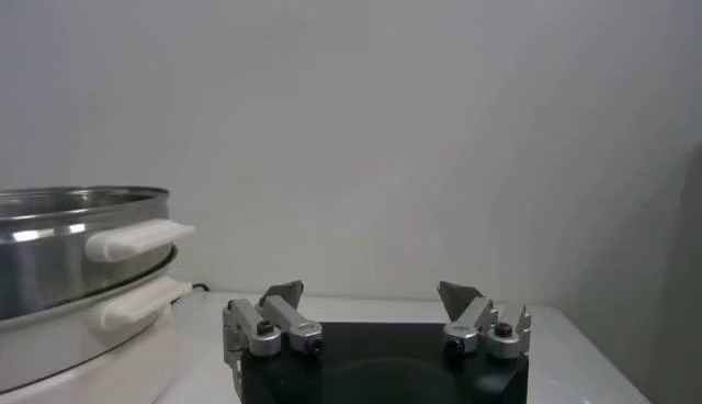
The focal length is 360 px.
Q1. For this image, determine the depth of the spot at pixel (x=433, y=53). No need to be exact.
A1. 57 cm

Q2. How far does the camera sit from the spot at pixel (x=187, y=360)? No need to be exact.
A2. 47 cm

Q3. Would you say the spot at pixel (x=213, y=234) is behind the spot at pixel (x=645, y=206), depth-wise, from the camera's view? (Y/N)
A3. Y

Q4. Say the depth of the spot at pixel (x=430, y=386). No need to be exact.
A4. 12 cm

